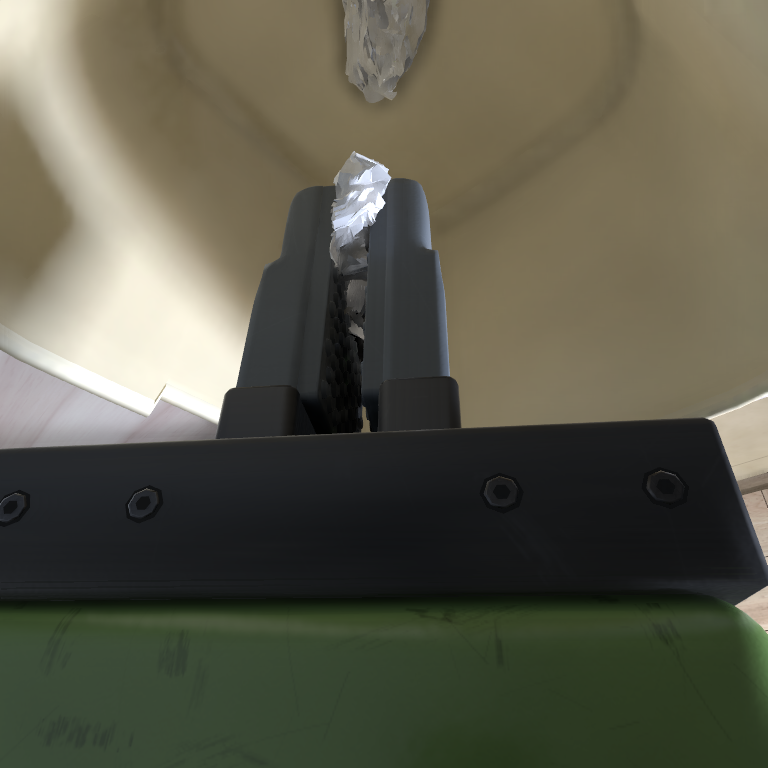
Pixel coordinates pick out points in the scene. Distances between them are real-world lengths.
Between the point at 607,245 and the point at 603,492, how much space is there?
0.15 metres

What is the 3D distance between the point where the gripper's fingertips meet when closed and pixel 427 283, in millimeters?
39

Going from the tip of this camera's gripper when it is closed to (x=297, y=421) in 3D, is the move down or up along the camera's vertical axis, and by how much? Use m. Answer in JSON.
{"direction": "down", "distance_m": 0.036}

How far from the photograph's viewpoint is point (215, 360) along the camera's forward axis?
173 millimetres

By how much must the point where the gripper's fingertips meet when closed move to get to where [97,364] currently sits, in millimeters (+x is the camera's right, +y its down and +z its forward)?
(-72, 25, 18)

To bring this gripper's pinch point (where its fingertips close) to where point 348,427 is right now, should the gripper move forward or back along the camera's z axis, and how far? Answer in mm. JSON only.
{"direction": "back", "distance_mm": 24}

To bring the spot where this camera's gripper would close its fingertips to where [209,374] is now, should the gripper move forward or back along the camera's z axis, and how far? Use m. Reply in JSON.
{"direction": "forward", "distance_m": 0.042}

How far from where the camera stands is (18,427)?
425 mm

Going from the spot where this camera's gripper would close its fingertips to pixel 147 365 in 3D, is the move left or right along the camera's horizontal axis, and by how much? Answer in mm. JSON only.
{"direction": "left", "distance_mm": 63}

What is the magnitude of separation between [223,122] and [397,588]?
199 mm

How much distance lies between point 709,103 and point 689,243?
0.121 feet

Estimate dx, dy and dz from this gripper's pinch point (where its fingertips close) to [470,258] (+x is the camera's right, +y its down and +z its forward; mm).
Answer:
(39, -22, 104)

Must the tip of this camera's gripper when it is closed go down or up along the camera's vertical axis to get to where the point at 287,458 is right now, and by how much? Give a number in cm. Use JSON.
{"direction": "down", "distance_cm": 4.0}

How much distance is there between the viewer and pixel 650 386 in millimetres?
161

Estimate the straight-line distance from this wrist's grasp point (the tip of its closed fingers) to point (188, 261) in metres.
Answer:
0.08

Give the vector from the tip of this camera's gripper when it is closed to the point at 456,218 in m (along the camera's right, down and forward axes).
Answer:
(0.035, -0.043, 0.117)

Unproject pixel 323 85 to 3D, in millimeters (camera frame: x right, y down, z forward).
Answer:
(-22, -109, 203)

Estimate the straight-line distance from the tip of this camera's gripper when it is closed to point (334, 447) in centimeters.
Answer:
7.0

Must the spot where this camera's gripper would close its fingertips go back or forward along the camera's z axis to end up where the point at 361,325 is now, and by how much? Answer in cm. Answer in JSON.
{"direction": "back", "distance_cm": 1.8}

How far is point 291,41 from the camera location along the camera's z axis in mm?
191
